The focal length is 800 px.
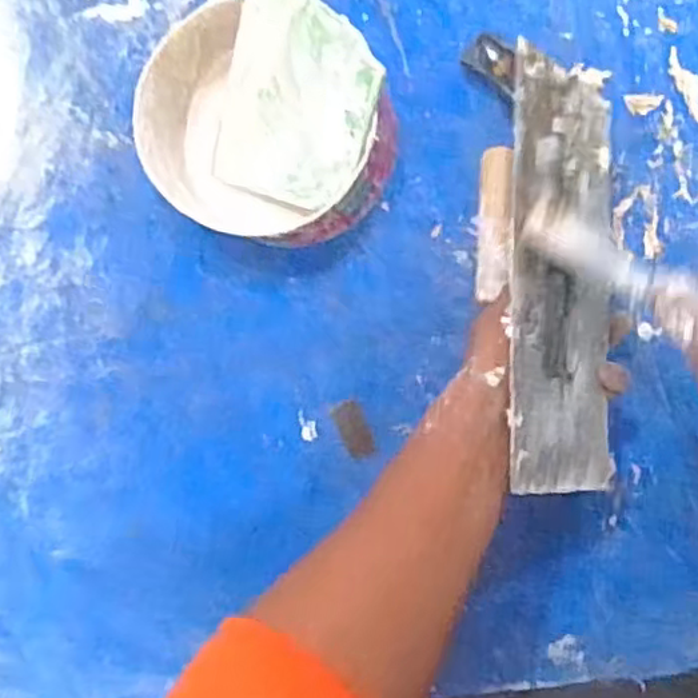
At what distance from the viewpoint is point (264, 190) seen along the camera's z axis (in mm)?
643

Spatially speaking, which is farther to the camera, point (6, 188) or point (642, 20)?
point (6, 188)

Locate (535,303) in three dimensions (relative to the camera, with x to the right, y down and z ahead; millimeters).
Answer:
(106, -26, 443)

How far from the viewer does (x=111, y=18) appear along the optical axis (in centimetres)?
70.1

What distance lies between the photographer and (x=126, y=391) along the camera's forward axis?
2.326 ft

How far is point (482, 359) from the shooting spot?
440mm

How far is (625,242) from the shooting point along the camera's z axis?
0.59 metres

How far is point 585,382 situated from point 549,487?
0.243ft

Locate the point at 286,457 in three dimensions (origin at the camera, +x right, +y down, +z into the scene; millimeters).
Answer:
(-44, 85, 668)

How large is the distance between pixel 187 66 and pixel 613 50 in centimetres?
32.6

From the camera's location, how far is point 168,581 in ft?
2.32

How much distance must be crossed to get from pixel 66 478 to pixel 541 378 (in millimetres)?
446

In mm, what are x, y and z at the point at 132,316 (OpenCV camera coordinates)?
(-164, -27, 698)

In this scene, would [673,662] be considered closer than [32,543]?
Yes

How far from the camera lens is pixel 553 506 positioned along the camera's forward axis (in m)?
0.61

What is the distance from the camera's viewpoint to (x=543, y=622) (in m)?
0.61

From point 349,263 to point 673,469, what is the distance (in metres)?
0.30

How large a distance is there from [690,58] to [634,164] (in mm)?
92

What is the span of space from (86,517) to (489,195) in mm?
440

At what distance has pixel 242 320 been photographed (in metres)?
0.68

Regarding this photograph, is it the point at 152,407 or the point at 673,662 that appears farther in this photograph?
the point at 152,407
